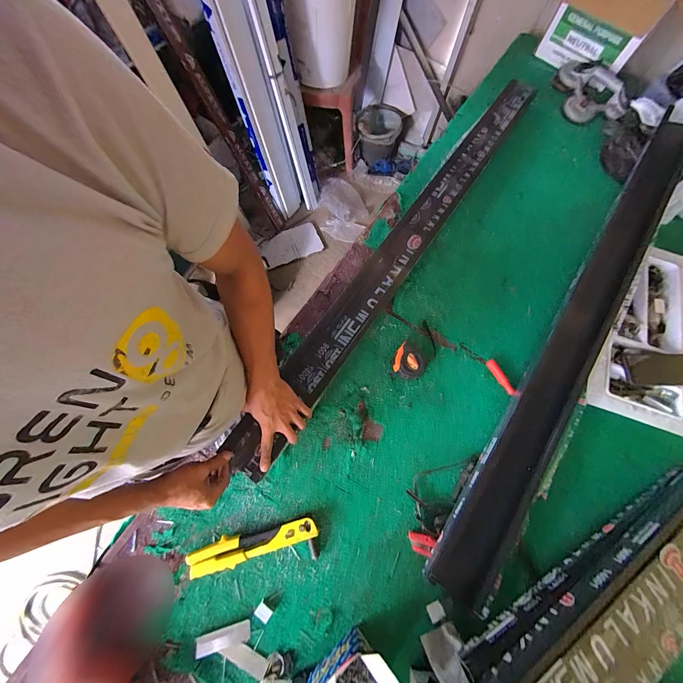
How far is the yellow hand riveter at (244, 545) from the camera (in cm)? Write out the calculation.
Edge pixels: (184, 562), (319, 531)
True size ≈ 27.3 cm
Size in pixels = √((319 − 184)² + (562 − 531)²) = 139 px
Focal length ≈ 290 px
Depth = focal length × true size ÷ size in pixels = 290 × 27.3 ÷ 139 = 57.0 cm
